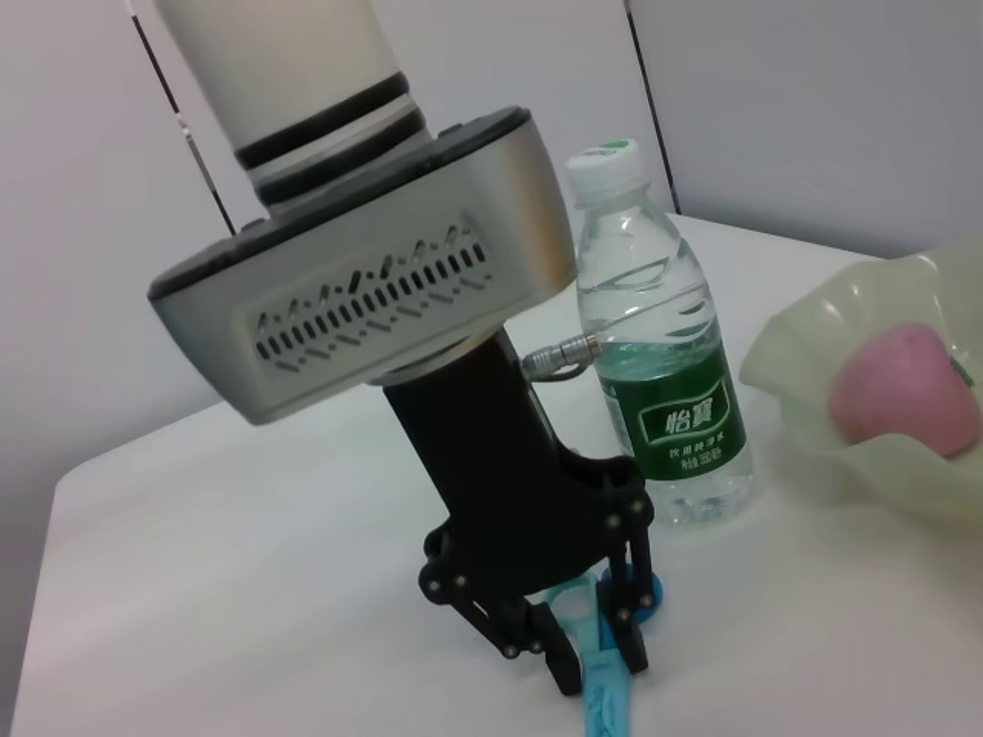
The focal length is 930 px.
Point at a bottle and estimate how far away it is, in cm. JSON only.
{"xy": [661, 361], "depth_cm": 40.4}
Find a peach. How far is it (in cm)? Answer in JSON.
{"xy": [906, 386], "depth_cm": 41.3}
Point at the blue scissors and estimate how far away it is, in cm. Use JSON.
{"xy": [610, 705], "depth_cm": 34.9}
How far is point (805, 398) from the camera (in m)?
0.45
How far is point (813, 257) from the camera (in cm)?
69.7
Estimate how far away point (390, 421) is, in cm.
67.1
